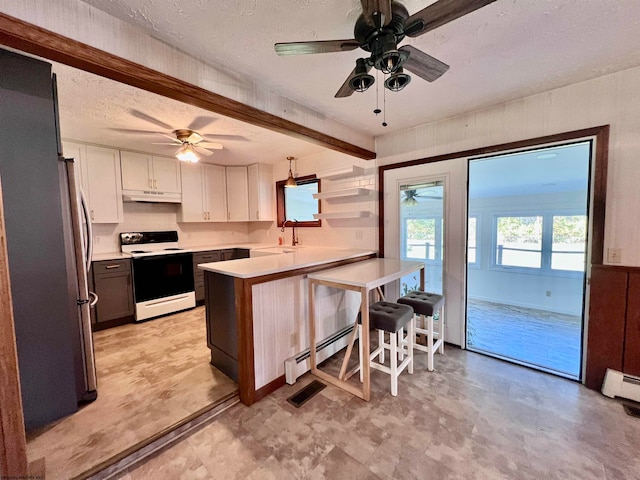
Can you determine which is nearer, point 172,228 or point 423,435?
point 423,435

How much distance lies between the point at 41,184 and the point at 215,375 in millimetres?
1896

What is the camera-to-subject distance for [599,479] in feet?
4.42

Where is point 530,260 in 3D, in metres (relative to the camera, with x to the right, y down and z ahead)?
(3.73, 0.36, 4.57)

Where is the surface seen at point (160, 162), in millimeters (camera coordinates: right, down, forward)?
(-2489, -1209, 4031)

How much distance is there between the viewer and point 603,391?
6.62 feet

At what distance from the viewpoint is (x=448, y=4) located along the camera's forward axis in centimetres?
103

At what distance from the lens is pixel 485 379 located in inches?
88.3

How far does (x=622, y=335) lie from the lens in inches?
78.9

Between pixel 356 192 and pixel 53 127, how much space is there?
2.72 m

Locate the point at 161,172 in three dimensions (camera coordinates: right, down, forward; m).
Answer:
(-2.48, -1.06, 4.04)

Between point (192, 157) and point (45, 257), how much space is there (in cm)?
167

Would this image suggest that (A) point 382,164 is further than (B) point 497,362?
Yes

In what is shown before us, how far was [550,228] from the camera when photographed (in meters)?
4.39

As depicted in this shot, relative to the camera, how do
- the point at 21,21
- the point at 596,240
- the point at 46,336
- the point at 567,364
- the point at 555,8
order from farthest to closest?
the point at 567,364 → the point at 596,240 → the point at 46,336 → the point at 555,8 → the point at 21,21

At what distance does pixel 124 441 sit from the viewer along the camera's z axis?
1626 millimetres

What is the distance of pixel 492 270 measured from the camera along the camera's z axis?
4930 mm

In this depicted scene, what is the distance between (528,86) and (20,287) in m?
3.90

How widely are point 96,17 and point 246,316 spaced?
6.21 feet

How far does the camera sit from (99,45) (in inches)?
52.1

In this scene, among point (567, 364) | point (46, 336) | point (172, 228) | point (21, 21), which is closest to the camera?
point (21, 21)

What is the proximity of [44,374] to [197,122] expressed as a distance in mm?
2401

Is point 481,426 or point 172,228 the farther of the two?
point 172,228
